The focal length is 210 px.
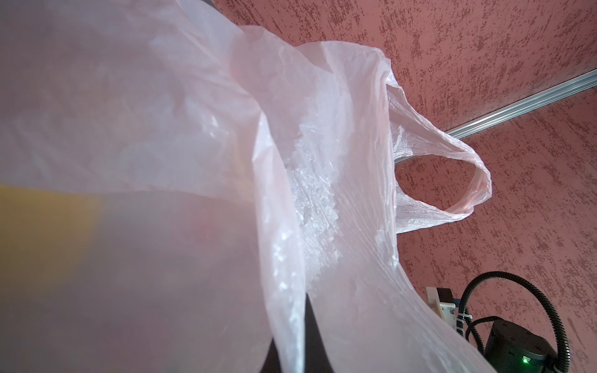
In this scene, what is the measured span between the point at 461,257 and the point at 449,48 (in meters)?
0.604

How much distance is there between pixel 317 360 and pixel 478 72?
826mm

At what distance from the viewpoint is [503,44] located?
0.538 meters

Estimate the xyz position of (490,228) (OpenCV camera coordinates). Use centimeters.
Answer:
(64.3, 13.4, 69.3)

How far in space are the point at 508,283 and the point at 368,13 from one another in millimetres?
804

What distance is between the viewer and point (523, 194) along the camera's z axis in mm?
678

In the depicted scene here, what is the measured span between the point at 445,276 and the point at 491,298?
0.119m

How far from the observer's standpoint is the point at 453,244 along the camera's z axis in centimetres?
72.9

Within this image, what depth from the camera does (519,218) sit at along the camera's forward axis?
2.176 ft

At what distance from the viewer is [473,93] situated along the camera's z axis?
670mm

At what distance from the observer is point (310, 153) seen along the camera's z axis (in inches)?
4.51

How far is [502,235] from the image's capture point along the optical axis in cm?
67.3

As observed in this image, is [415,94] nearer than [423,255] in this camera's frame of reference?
Yes

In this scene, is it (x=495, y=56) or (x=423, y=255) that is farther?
(x=423, y=255)

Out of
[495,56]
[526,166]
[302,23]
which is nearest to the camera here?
[302,23]

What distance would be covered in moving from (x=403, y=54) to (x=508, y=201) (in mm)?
582

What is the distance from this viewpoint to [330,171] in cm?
12.2

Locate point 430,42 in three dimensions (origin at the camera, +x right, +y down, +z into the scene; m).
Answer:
(0.329, -0.325, 0.512)

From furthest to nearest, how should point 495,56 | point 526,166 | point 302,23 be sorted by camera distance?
point 526,166 → point 495,56 → point 302,23

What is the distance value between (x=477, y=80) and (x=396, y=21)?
36.5 cm

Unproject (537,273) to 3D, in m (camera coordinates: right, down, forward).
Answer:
(0.697, 0.241, 0.606)

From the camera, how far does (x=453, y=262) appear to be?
0.715 meters

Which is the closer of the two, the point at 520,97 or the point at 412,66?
the point at 412,66
